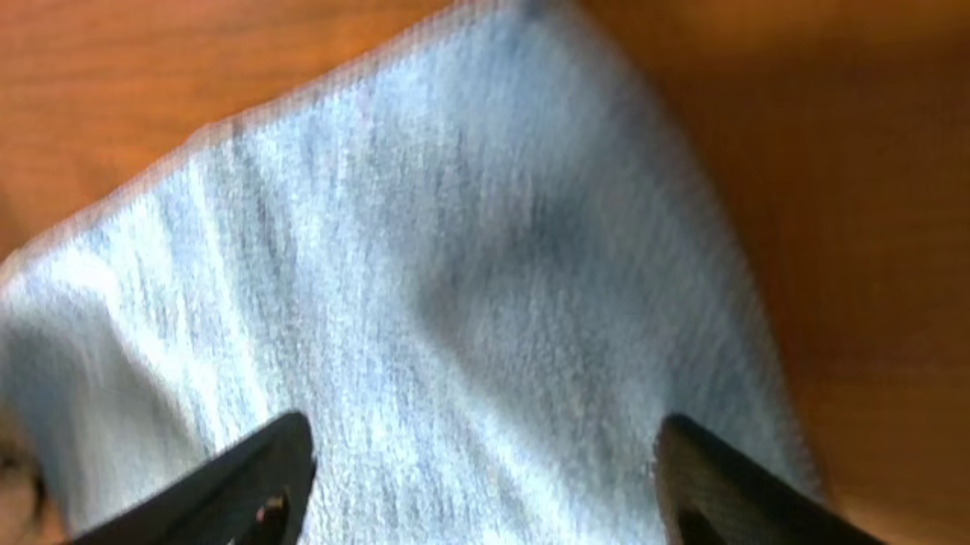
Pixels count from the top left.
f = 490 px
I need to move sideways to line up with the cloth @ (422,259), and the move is 1.4 cm left.
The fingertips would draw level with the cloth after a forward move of 3.9 cm.
